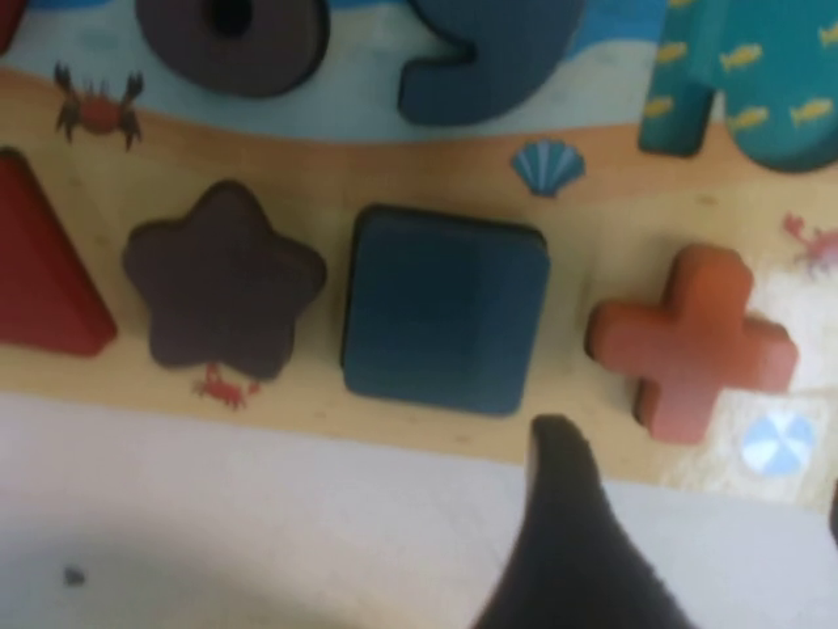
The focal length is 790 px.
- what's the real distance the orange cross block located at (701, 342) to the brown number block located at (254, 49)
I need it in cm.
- approximately 8.9 centimeters
